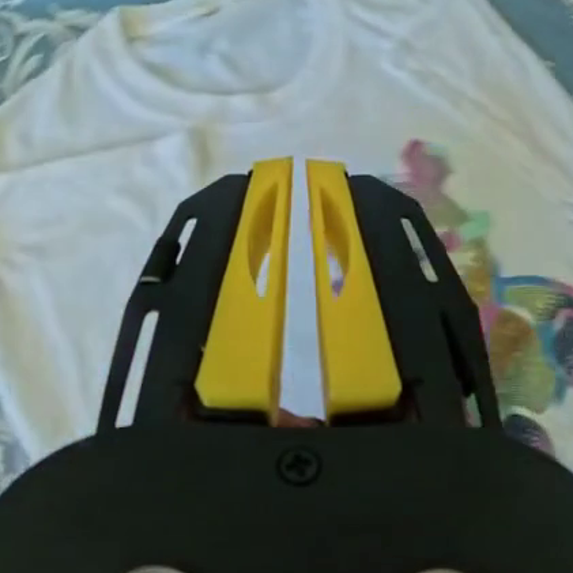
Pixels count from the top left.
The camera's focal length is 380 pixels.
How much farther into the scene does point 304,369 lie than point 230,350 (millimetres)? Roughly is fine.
161 millimeters
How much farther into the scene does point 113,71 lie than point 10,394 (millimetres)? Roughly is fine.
46 millimeters
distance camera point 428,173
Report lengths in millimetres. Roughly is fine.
268 millimeters
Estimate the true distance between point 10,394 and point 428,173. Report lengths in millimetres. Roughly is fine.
328 millimeters
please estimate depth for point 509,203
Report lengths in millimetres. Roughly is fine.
268 millimeters
